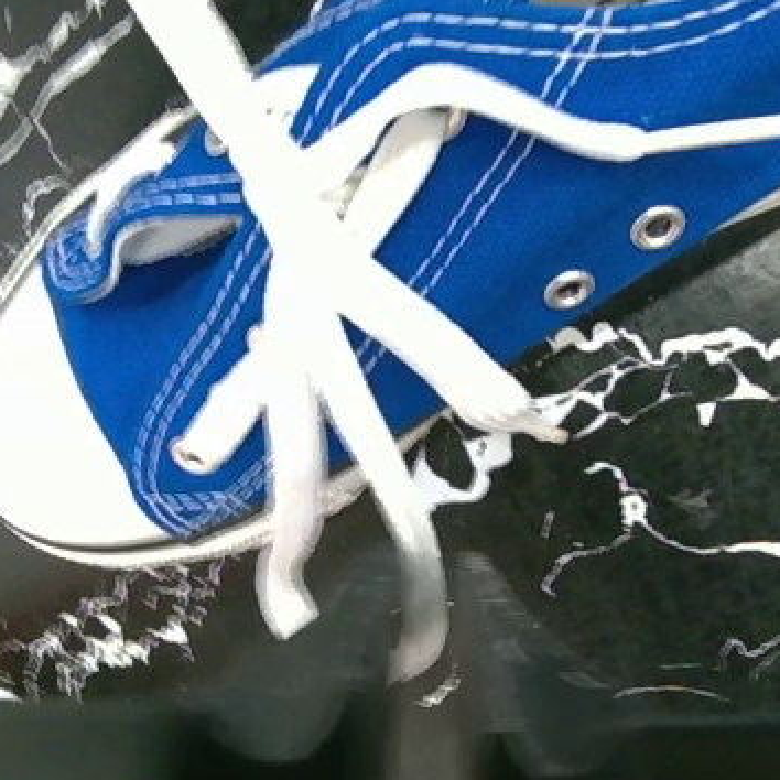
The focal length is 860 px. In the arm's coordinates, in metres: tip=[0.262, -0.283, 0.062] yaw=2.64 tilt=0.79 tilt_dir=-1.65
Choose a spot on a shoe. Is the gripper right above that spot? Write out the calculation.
Shoe: pixel (477, 144)
Spot straight below the gripper: (516, 514)
Gap right in the picture ≈ 0.014 m, after correcting for the viewing angle (in raw pixels, the point is left of the landing spot)
Gap up in the picture ≈ 0.067 m
Picture right, in the arm's axes = (cos(yaw), sin(yaw)) = (cos(2.64), sin(2.64)) = (-0.877, 0.481)
Picture up, in the arm's axes = (-sin(yaw), cos(yaw)) = (-0.481, -0.877)
Move = gap right × picture right + gap up × picture up = 0.014 × (-0.877, 0.481) + 0.067 × (-0.481, -0.877) = (-0.045, -0.052) m
Target = tip + move = (0.262, -0.283) + (-0.045, -0.052) = (0.217, -0.335) m
Length of the move = √((-0.045)² + (-0.052)²) = 0.069 m
Lined up (within 0.02 m)? 0.069 ≥ 0.02, so no
